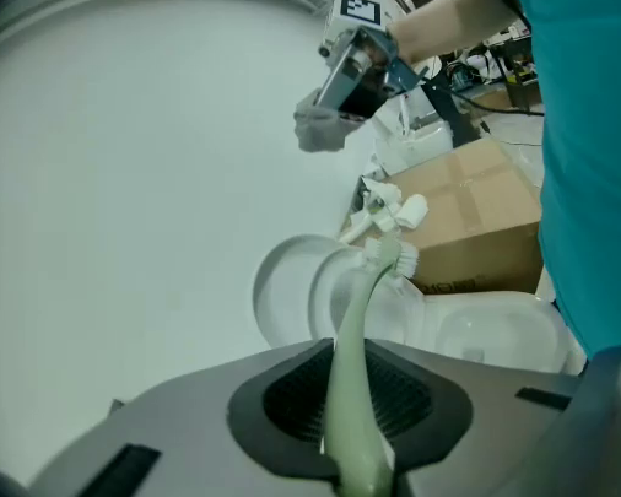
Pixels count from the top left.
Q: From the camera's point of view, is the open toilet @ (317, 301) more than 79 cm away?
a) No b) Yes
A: a
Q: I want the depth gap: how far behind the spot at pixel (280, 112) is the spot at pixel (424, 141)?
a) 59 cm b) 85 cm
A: a
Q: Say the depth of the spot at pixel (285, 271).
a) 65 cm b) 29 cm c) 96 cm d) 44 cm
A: d
